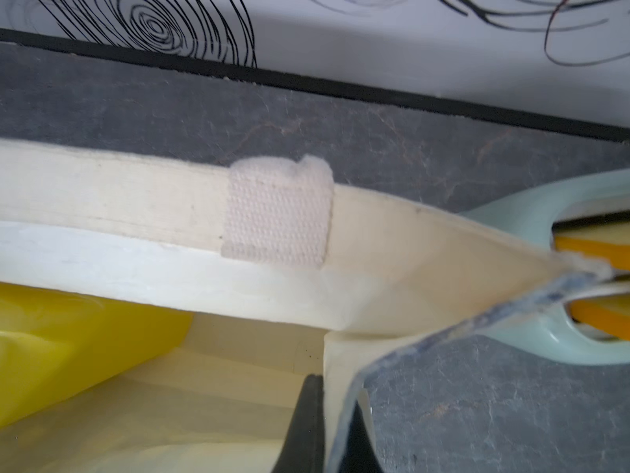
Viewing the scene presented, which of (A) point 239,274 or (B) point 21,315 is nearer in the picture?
(A) point 239,274

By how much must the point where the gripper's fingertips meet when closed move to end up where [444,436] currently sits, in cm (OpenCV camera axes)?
(15.4, 17.7, 22.2)

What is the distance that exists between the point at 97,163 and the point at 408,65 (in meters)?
0.38

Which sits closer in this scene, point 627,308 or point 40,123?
point 627,308

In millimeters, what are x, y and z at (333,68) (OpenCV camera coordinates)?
(28, -231, 388)

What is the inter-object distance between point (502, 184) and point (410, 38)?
0.21 metres

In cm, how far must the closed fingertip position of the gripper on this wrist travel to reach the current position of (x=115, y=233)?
9.0

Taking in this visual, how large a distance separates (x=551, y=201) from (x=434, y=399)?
25.4 cm

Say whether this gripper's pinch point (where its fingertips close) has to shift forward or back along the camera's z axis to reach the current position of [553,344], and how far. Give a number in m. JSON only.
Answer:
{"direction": "forward", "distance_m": 0.086}

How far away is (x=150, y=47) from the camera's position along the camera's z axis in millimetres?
425

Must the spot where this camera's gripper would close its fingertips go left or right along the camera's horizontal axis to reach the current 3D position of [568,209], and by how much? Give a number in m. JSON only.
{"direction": "right", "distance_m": 0.180}

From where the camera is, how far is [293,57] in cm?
38.7

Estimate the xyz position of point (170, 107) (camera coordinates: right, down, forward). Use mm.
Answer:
(-209, -175, 391)

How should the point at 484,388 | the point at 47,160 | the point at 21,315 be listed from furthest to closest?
1. the point at 484,388
2. the point at 21,315
3. the point at 47,160

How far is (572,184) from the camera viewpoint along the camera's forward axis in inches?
7.40

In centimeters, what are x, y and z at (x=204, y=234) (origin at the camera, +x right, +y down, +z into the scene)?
(-3.7, -0.1, 9.1)

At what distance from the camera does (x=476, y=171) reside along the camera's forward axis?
35.8 cm

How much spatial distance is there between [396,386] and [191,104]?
455 millimetres

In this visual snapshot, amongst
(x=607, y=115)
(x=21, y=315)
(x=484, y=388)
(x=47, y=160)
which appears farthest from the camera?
(x=607, y=115)

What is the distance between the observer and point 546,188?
0.19m

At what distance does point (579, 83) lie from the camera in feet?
1.05

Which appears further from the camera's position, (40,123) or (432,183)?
(40,123)

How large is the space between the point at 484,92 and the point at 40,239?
18.67 inches

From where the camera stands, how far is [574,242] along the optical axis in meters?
0.17

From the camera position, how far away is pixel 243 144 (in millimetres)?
379

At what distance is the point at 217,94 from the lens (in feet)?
1.28

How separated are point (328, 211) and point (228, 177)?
3.4 centimetres
